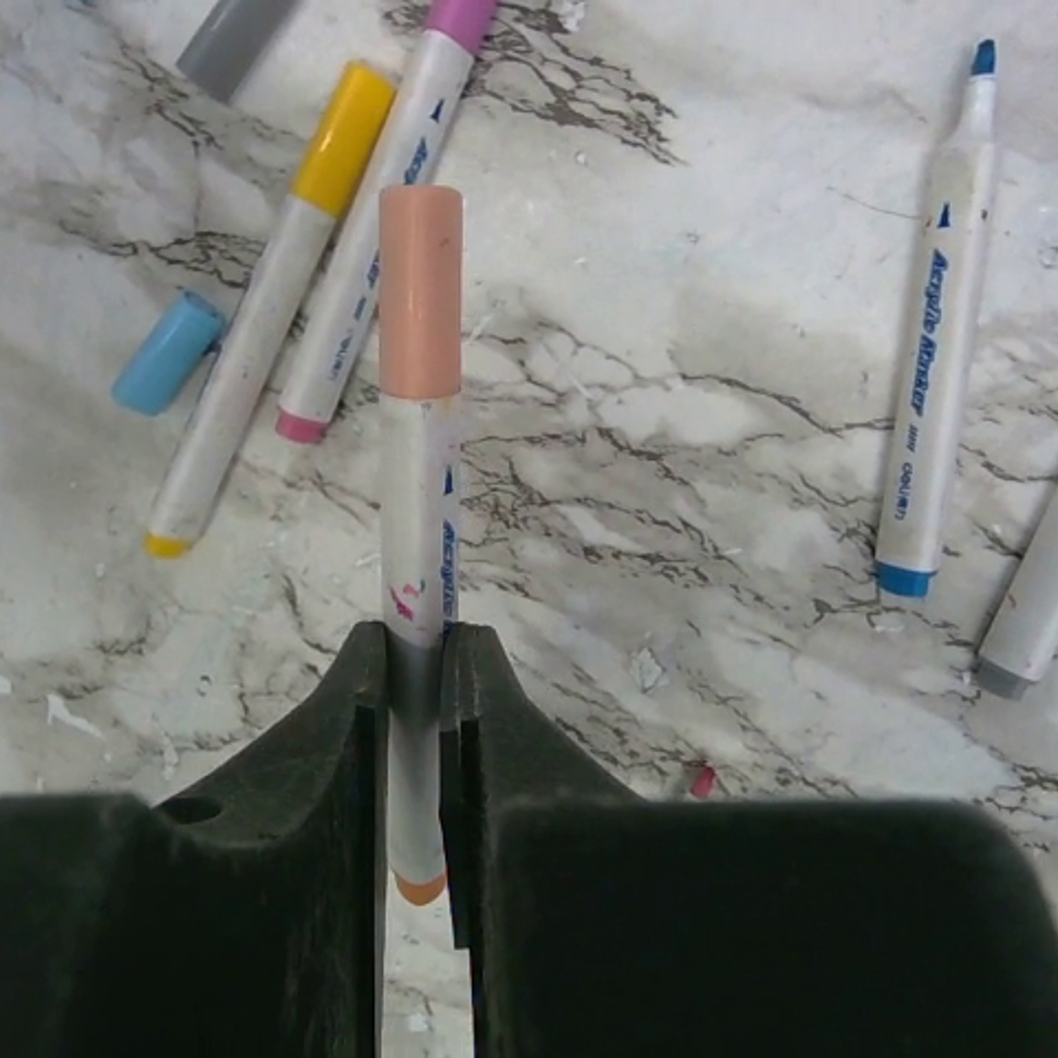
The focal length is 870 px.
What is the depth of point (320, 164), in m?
0.188
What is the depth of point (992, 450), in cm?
18.8
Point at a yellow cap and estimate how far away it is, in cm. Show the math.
Pixel: (351, 126)
Opposite edges: (316, 205), (375, 70)
Size in the image = sqrt((375 - 316)^2 + (205 - 70)^2) = 147 px
Real size ≈ 3.1 cm
Distance from the camera = focal length * real size / size in the image = 870 * 3.1 / 147 = 18.3 cm
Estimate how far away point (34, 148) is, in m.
0.207
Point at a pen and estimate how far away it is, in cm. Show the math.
Pixel: (942, 314)
Opposite edges: (904, 593), (980, 45)
Size in the image = sqrt((980 - 904)^2 + (593 - 45)^2) = 553 px
Real size ≈ 11.0 cm
Distance from the camera = focal length * real size / size in the image = 870 * 11.0 / 553 = 17.3 cm
